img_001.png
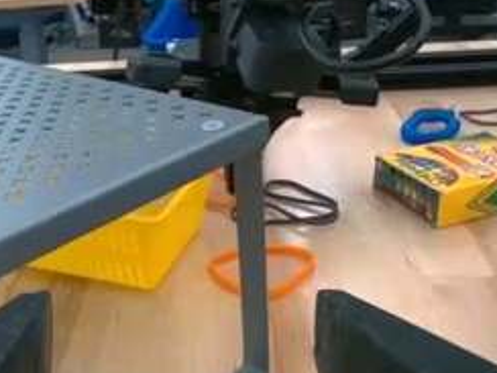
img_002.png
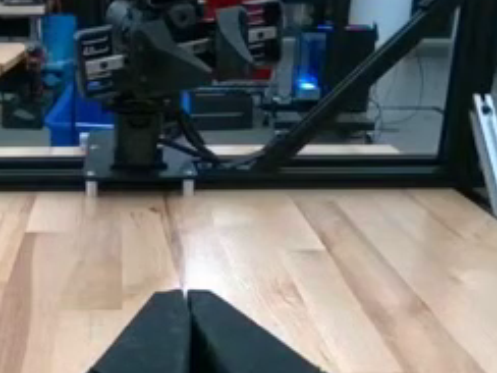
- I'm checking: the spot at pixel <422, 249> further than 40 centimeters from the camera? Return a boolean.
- True
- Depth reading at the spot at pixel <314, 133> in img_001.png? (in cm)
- 63.2 centimeters
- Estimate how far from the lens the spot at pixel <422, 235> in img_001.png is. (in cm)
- 46.2 centimeters
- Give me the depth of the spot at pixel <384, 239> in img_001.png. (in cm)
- 45.6 centimeters
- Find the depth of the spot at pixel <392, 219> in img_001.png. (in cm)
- 48.3 centimeters
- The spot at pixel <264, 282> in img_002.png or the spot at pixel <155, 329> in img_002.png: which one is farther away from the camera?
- The spot at pixel <264, 282> in img_002.png
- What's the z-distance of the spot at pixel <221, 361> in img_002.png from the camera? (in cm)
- 7.9 centimeters
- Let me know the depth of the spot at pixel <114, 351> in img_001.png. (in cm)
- 34.8 centimeters
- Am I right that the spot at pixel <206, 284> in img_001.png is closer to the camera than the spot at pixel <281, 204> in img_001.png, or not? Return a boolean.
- True
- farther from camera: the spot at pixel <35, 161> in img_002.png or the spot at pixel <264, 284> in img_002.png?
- The spot at pixel <35, 161> in img_002.png
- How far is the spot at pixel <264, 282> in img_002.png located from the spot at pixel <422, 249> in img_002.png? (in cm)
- 16.9 centimeters
